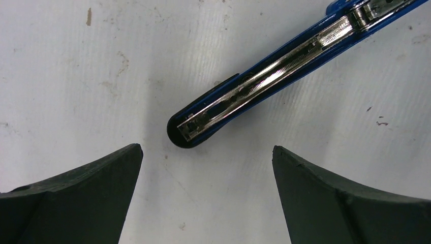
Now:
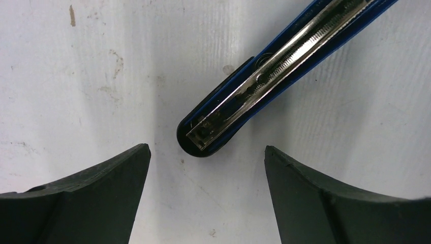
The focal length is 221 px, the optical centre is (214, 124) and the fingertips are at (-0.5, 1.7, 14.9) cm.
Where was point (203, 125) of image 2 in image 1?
[192, 121]
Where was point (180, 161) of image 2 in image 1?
[164, 157]
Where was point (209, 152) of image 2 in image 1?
[192, 145]
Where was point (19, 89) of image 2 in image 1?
[16, 71]
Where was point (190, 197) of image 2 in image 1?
[168, 191]
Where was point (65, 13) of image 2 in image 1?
[82, 13]
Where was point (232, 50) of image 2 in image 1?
[223, 69]
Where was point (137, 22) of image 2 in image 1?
[148, 33]
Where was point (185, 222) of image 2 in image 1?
[158, 215]
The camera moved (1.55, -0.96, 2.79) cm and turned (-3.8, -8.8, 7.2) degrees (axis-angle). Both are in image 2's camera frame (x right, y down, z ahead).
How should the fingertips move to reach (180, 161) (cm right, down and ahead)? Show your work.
Same point in image 1: (164, 157)
Lens distortion: small
Corrected for the turn = (164, 157) rotated by (3.8, 8.8, -7.2) degrees = (202, 145)
Parallax in x = 202 - 180 = 22 px
Pixels from centre = 202 - 214 = -12 px
Depth = (focal length * move right - pixels from centre * move ahead) / parallax = (221 * 1.55 - (-12) * 2.79) / 22 = (342.55 - (-33.48)) / 22 = 376.03 / 22 = 17.1 cm
Right of the camera = (x - centre x) * depth / focal length = (180 - 214) * 17.1 / 221 = -2.6 cm
Down from the camera = (y - centre y) * depth / focal length = (161 - 124) * 17.1 / 221 = 2.9 cm
Offset = (right, down, depth) - fingertips = (-2.6, 2.9, 17.1) - (-0.5, 1.7, 14.9) = (-2.1, 1.2, 2.2) cm
Between the fingers? no
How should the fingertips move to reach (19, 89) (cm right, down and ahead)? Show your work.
Same point in image 1: (16, 71)
Lens distortion: small
Corrected for the turn = (16, 71) rotated by (3.8, 8.8, -7.2) degrees = (63, 83)
Parallax in x = 63 - 19 = 44 px
Pixels from centre = 63 - 214 = -151 px
Depth = (focal length * move right - pixels from centre * move ahead) / parallax = (221 * 1.55 - (-151) * 2.79) / 44 = (342.55 - (-421.29)) / 44 = 763.84 / 44 = 17.4 cm
Right of the camera ~ -15.6 cm
Down from the camera ~ -2.8 cm
Offset = (right, down, depth) - fingertips = (-15.6, -2.8, 17.4) - (-0.5, 1.7, 14.9) = (-15.1, -4.5, 2.5) cm
Between the fingers? no
